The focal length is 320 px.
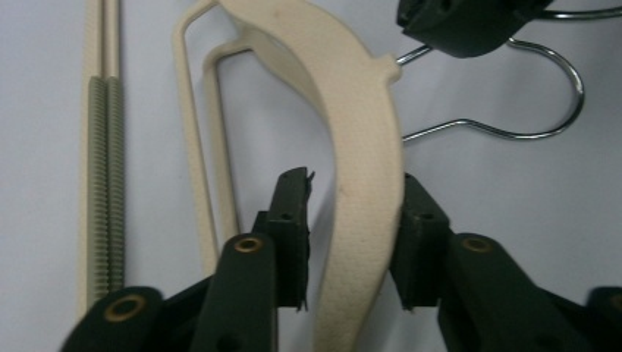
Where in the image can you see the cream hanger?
(363,176)

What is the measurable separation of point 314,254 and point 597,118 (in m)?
0.116

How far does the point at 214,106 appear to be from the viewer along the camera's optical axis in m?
0.146

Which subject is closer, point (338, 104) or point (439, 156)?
point (338, 104)

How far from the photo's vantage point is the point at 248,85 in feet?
0.487

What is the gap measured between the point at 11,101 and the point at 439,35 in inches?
8.45

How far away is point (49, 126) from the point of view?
15.9 centimetres

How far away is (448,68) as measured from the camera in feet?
0.442

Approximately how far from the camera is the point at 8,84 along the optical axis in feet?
0.576

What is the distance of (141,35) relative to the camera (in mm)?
173

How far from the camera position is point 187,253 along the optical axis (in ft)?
0.405

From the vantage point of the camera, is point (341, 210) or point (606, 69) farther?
point (606, 69)

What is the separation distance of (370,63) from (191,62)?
11.0 centimetres

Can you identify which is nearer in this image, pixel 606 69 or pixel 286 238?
pixel 286 238

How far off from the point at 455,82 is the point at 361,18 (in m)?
0.056

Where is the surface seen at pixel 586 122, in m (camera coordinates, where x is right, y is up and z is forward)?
(0.102, 0.020, 0.117)

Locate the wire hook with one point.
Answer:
[580,87]

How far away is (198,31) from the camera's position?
0.548 ft

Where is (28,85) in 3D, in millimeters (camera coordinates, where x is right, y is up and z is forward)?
(-155, 49, 173)
